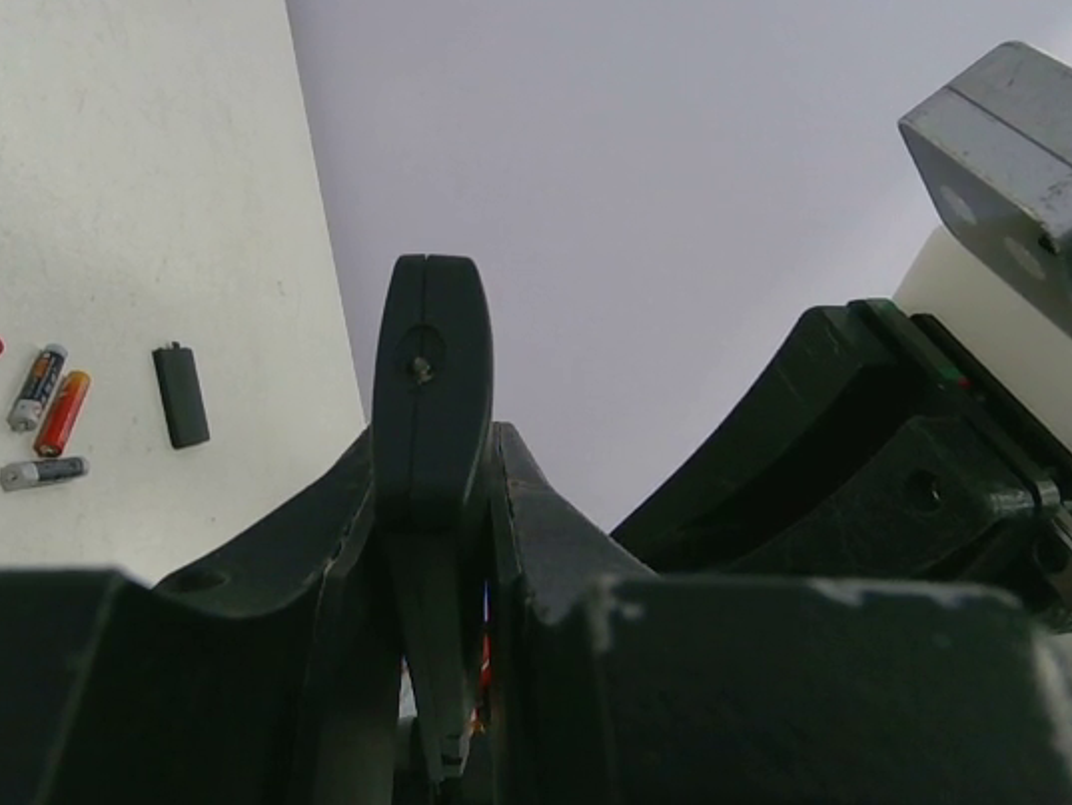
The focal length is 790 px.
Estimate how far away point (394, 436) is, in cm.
8.5
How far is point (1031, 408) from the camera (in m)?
0.152
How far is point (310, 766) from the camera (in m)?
0.065
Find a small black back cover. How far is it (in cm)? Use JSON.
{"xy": [174, 362], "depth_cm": 44.3}
